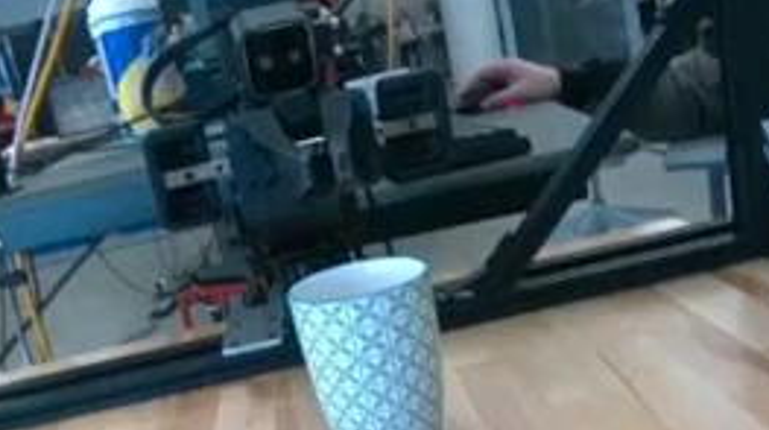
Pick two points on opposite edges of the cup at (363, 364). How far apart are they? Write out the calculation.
True size ≈ 7.2 cm
Opposite edges: (311, 375), (440, 349)
Size in the image = √((440 − 311)² + (375 − 349)²) = 132 px
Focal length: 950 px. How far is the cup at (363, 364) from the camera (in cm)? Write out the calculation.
Distance from the camera = focal length × true size ÷ size in the image = 950 × 7.2 ÷ 132 = 51.8 cm
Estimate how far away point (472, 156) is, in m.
1.010
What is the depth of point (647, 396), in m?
0.512
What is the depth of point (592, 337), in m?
0.597
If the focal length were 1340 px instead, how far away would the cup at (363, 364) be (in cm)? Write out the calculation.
Distance from the camera = focal length × true size ÷ size in the image = 1340 × 7.2 ÷ 132 = 73.1 cm
